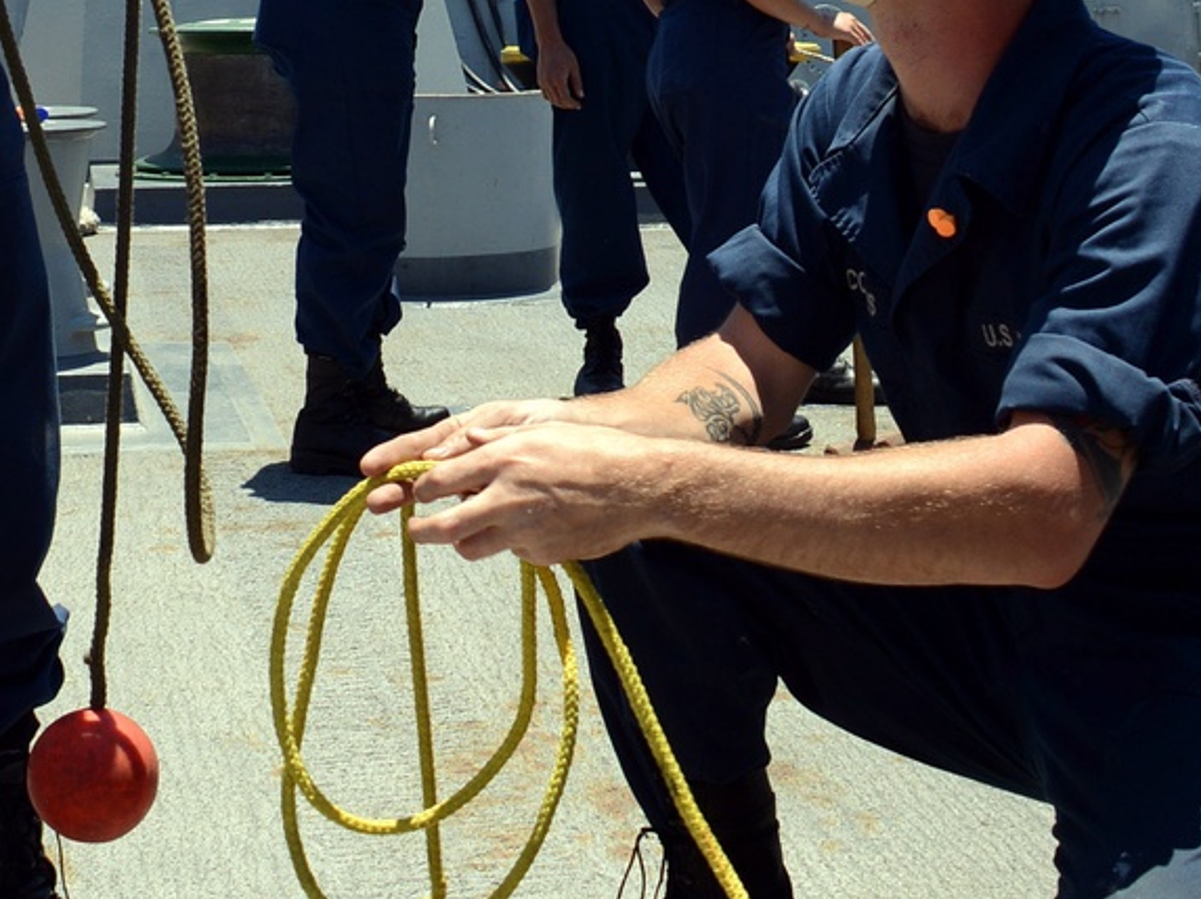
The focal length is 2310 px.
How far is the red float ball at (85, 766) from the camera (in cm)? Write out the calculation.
Edges: (93, 707), (93, 843)
True size: about 12.2 cm
Apparent size = 843 - 707 = 136 px
Distance = focal length * true size / apparent size = 2310 * 12.2 / 136 = 207.2 cm
